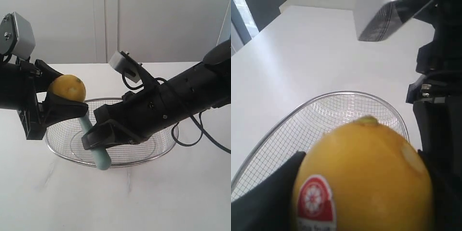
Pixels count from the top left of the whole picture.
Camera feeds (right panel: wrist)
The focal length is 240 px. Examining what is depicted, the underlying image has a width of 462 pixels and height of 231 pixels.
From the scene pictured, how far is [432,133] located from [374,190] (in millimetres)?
83

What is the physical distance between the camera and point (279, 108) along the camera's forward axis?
49.1cm

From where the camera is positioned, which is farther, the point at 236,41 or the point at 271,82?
the point at 236,41

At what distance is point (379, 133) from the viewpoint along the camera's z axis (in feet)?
0.292

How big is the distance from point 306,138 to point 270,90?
199mm

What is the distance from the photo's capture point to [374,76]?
0.516 meters

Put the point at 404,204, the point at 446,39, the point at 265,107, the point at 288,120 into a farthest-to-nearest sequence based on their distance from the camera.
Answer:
1. the point at 265,107
2. the point at 288,120
3. the point at 446,39
4. the point at 404,204

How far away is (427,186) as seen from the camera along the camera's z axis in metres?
0.085

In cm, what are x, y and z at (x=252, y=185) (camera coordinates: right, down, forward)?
(-13.3, 10.0, 35.5)

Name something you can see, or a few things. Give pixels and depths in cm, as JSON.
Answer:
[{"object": "basket", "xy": [346, 94], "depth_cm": 38.8}, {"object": "lemon", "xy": [364, 178], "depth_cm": 7.8}]

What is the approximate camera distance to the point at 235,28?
1.105m

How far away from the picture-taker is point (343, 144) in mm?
86

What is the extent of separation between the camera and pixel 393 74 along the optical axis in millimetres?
510

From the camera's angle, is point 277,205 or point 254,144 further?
point 254,144

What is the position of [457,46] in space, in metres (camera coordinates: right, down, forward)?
(0.063, -0.039, 0.131)

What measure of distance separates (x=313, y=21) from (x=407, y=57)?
34.8 cm

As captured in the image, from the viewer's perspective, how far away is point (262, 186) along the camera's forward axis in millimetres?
87

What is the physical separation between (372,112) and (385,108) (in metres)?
0.025
